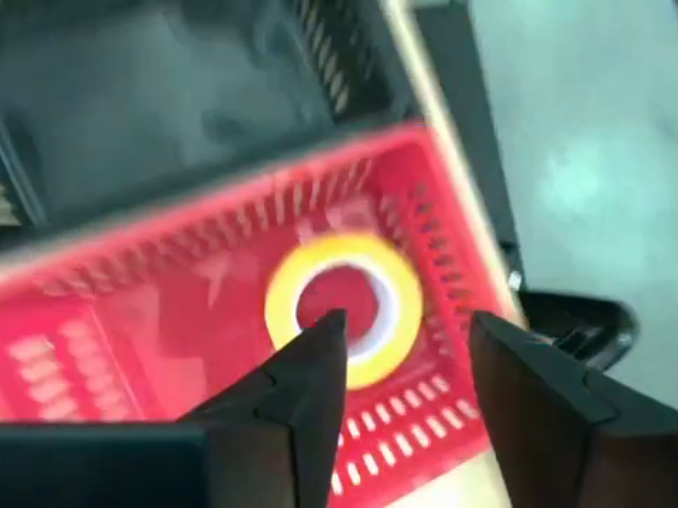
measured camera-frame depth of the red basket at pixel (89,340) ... 18 centimetres
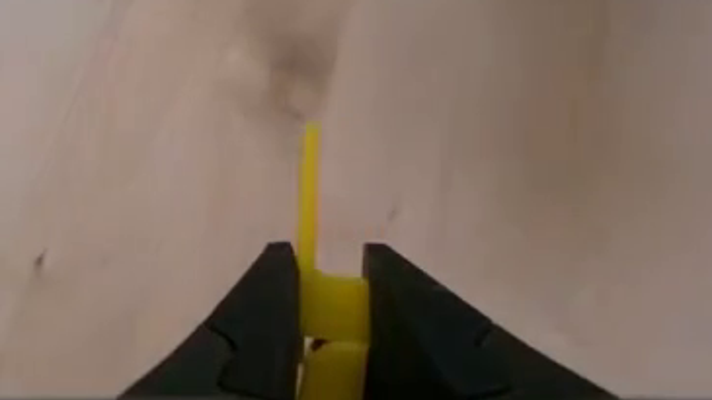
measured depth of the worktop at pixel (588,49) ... 25 centimetres
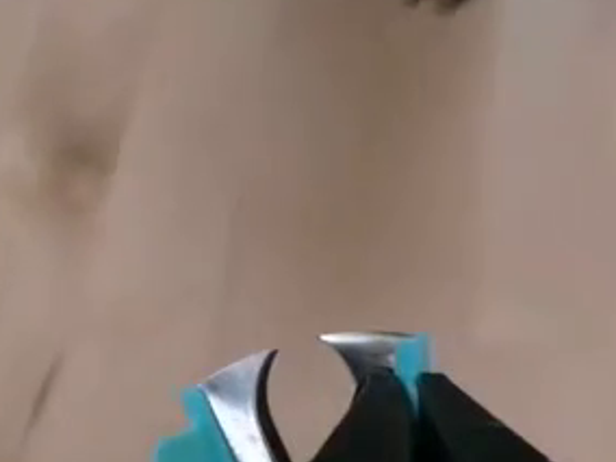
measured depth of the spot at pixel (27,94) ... 28 centimetres
